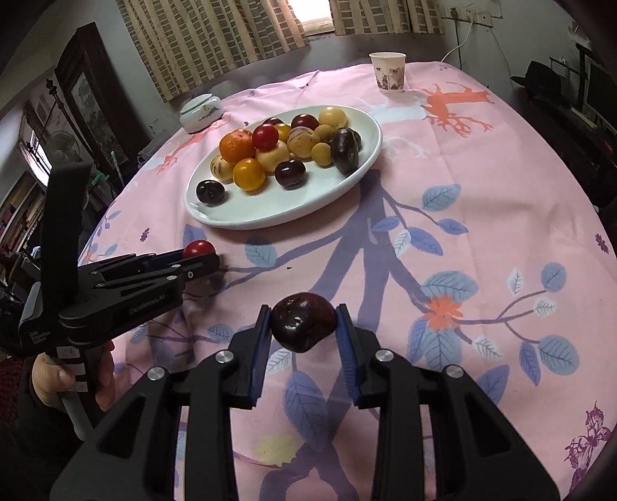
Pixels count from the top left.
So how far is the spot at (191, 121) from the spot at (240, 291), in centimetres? In the real scene, the spot at (191, 121) and the spot at (240, 291) are separated by 59.1 cm, point to point.
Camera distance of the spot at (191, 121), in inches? The camera is separated from the spot at (191, 121) by 21.3 in.
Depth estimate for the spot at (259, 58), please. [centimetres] From where the picture was taken, the spot at (259, 58) is about 78.2 cm away.
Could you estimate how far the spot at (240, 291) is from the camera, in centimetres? From the viewpoint of this photo, the spot at (240, 291) is 19.9 cm away.
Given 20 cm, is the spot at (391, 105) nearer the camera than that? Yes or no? No.
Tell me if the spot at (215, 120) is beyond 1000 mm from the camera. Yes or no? No.
